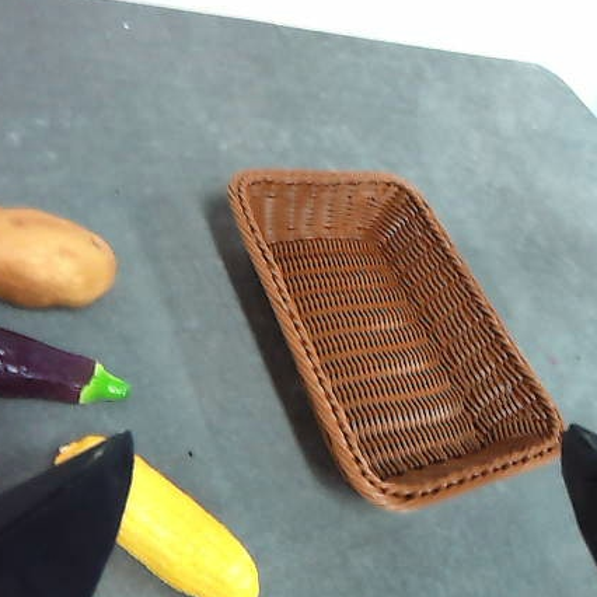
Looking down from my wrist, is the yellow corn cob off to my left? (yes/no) yes
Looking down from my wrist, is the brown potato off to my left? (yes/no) yes
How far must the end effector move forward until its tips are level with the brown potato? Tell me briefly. Roughly 27.0 cm.
